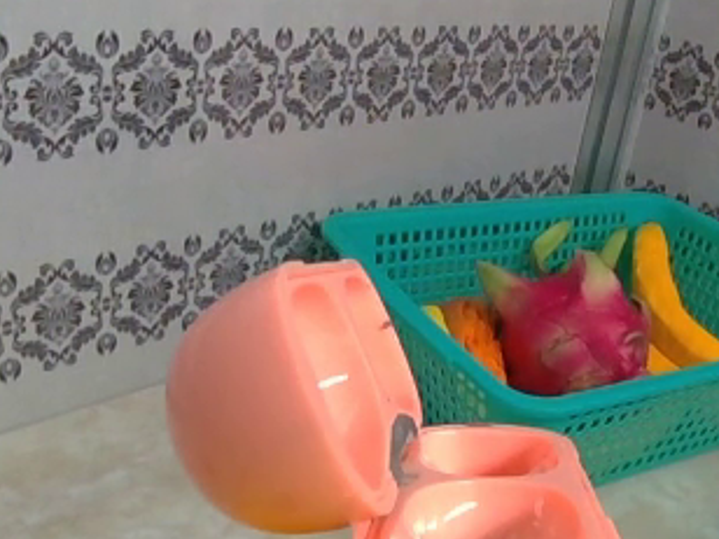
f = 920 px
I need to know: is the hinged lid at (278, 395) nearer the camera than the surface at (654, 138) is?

Yes.

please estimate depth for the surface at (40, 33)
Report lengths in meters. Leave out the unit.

0.496

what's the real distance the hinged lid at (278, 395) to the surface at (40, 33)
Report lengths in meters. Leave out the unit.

0.476

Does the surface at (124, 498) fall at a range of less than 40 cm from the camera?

No.

